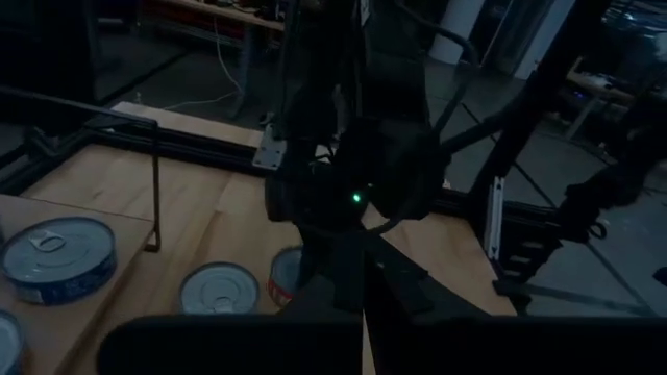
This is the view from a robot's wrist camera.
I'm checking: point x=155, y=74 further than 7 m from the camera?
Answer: nope
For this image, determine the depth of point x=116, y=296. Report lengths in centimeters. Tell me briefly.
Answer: In camera coordinates, point x=116, y=296 has a depth of 36.8 cm.
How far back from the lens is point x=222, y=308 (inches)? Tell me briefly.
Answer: Measured from the camera, point x=222, y=308 is 13.9 in away.
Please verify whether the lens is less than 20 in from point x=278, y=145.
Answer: nope
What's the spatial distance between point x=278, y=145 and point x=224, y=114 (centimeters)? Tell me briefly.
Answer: Point x=278, y=145 and point x=224, y=114 are 222.5 cm apart.
